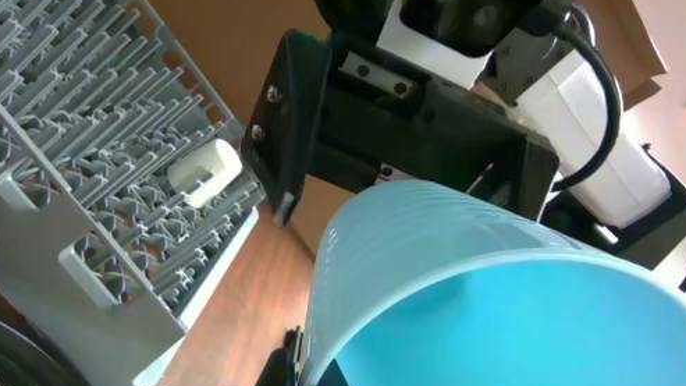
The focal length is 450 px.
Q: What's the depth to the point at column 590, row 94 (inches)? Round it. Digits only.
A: 12
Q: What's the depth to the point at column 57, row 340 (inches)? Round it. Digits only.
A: 13
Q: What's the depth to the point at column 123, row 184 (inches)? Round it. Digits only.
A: 20
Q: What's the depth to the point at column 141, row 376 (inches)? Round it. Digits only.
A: 14
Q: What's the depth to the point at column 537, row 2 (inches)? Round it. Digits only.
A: 7
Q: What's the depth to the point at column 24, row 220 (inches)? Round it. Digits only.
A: 13
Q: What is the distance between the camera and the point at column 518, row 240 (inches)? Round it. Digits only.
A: 3
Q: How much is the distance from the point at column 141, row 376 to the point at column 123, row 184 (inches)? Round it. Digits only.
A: 10
